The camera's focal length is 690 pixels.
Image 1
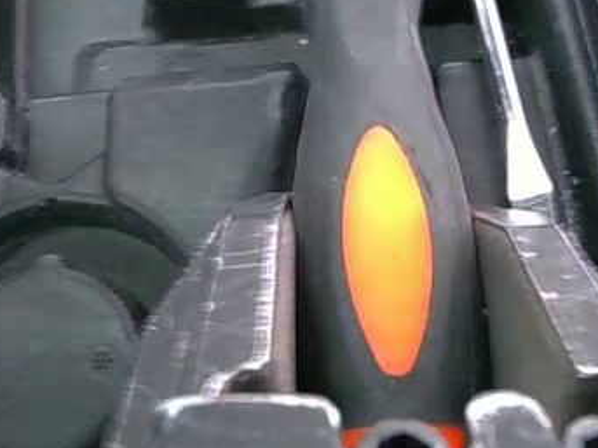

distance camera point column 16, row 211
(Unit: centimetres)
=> 12.4 cm
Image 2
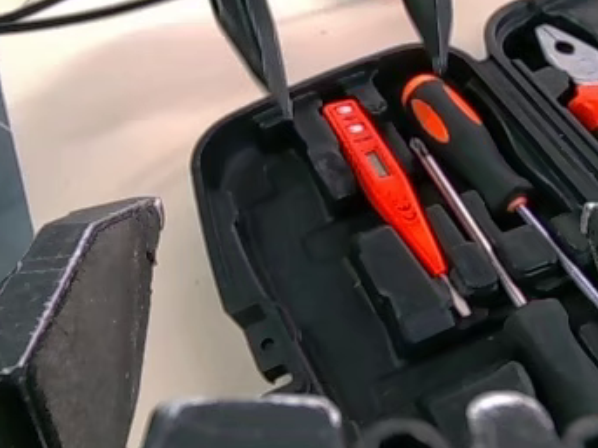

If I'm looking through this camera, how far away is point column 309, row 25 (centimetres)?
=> 40.3 cm
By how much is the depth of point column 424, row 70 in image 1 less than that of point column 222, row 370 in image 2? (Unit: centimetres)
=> 17.8 cm
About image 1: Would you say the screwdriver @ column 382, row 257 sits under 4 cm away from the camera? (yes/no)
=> no
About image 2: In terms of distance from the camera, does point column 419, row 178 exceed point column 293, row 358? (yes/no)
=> yes
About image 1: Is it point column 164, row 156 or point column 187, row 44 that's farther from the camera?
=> point column 187, row 44
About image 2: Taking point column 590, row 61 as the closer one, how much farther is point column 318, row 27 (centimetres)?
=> 9.6 cm
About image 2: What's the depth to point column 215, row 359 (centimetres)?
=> 27.7 cm
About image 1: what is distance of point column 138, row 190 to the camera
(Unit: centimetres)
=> 11.9 cm
